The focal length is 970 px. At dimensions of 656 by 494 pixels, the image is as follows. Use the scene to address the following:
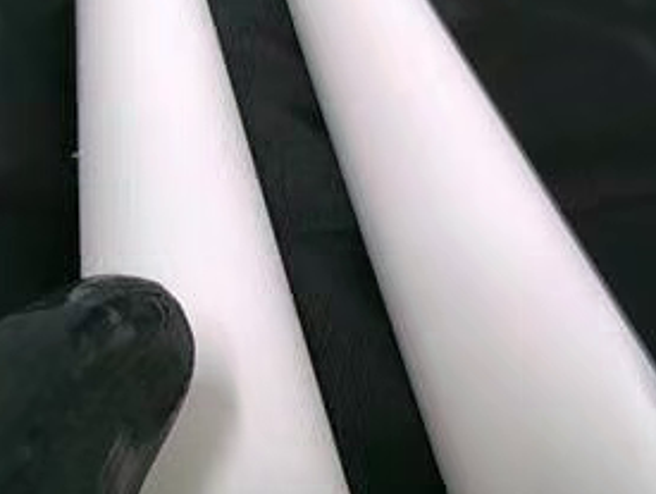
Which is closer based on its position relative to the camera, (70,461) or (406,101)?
(70,461)

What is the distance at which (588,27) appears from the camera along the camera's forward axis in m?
0.24

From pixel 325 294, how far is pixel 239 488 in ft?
0.22

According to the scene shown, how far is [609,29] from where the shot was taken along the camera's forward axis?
0.799 ft

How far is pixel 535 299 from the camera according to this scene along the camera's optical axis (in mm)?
139

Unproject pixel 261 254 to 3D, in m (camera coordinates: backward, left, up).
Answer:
(-0.149, 0.010, -0.001)

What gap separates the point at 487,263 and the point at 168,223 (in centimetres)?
4.9

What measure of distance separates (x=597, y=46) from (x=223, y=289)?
14.2cm

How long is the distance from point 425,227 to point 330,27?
58mm

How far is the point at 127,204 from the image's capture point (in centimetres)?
15.1

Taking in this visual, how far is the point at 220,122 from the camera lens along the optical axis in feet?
0.55

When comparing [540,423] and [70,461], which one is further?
[540,423]

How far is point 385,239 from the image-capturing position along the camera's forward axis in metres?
0.16

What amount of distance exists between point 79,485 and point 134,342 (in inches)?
0.65

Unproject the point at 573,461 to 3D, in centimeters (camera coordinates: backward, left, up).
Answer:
(-12.0, -3.1, -2.7)

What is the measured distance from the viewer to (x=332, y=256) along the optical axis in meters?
0.18

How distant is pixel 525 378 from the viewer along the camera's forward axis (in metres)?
0.13

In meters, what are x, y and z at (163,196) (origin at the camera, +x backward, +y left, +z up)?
(-0.152, 0.026, 0.008)

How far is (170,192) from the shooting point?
0.15 metres
